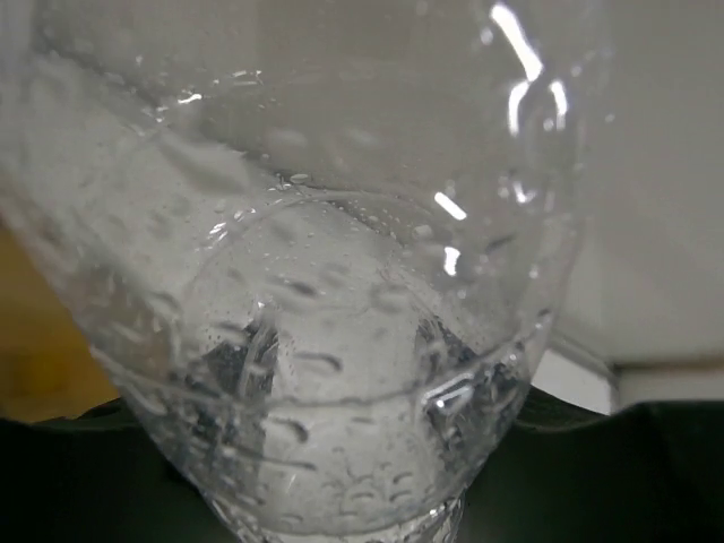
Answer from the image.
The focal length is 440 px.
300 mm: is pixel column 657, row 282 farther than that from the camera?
yep
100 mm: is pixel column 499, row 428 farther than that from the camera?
nope
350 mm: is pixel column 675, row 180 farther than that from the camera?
yep
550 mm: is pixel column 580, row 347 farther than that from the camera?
yep
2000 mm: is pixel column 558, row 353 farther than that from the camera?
nope
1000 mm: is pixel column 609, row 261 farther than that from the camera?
nope
